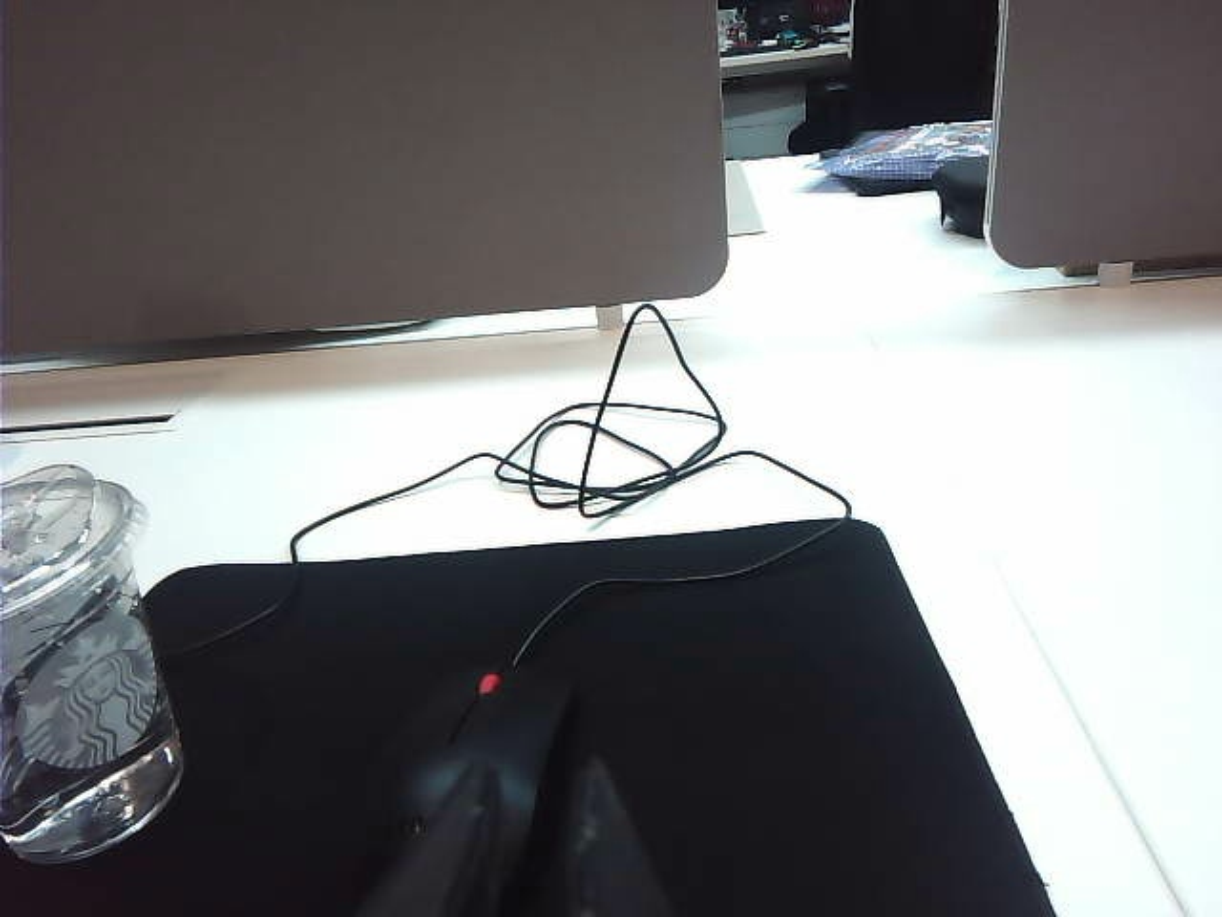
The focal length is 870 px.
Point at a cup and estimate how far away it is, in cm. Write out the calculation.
Position in the image: (77, 669)
Edges: (91, 476), (91, 854)
Size in pixels = 854 - 476 = 378 px
Actual size: about 12.6 cm
Distance = focal length * actual size / size in pixels = 870 * 12.6 / 378 = 29.0 cm
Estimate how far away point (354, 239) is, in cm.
70.8
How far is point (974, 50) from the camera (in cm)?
296.1
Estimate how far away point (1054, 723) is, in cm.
30.6
